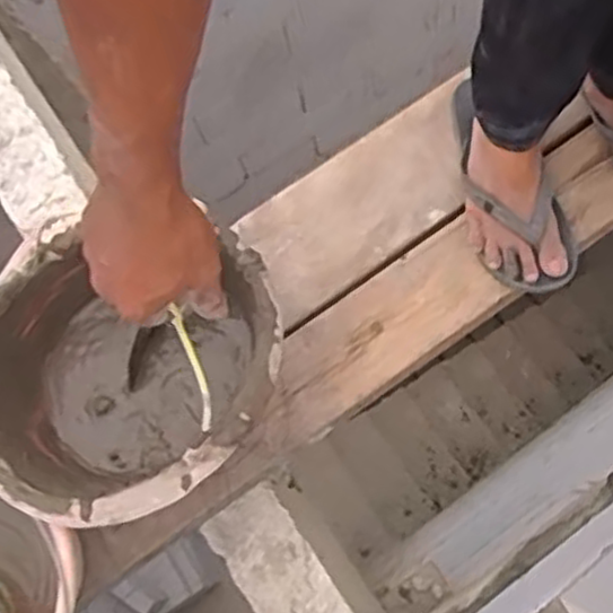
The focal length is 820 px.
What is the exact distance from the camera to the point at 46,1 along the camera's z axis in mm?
1933

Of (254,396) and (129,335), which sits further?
(129,335)

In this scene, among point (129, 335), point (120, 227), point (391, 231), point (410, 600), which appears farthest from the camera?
point (410, 600)

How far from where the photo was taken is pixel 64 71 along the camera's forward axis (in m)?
2.22

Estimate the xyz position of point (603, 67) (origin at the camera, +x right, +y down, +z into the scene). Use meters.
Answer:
(0.331, -0.267, 0.867)

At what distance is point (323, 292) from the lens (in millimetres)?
969

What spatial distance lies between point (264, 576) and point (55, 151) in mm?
635

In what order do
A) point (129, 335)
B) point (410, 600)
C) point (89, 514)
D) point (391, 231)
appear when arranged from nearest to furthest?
point (89, 514) → point (129, 335) → point (391, 231) → point (410, 600)

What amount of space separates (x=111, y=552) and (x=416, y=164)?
563 millimetres

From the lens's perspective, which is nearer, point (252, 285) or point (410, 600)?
point (252, 285)

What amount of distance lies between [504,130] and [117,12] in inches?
22.64

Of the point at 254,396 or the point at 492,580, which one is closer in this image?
the point at 254,396

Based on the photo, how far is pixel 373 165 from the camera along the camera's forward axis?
3.307 ft

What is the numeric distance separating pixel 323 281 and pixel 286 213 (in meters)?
0.10

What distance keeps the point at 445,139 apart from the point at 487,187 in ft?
0.35

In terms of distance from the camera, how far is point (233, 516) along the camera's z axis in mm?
1006

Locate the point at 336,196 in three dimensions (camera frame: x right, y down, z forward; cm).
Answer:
(4.0, -13.6, 100.8)

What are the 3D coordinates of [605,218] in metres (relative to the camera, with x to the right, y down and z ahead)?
(0.368, -0.108, 0.962)

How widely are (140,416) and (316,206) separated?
324 millimetres

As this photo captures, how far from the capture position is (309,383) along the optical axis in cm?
95.6

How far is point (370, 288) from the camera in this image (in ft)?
3.18

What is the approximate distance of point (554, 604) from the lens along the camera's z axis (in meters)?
0.72

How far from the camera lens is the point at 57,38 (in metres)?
2.02
